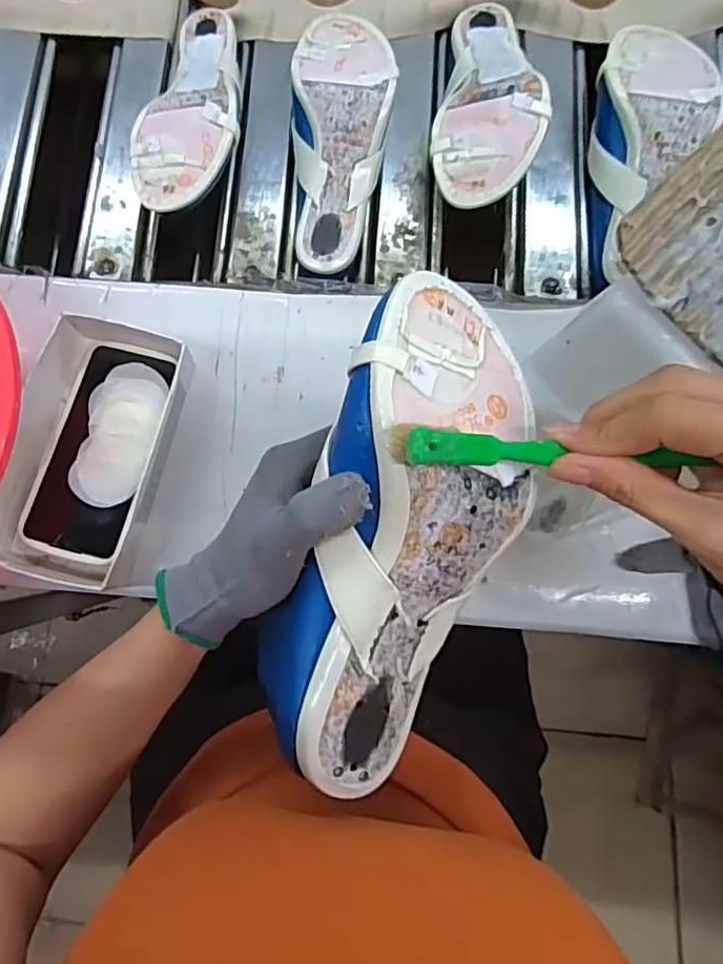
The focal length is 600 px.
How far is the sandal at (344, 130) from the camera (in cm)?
52.8
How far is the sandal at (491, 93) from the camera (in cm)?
52.6
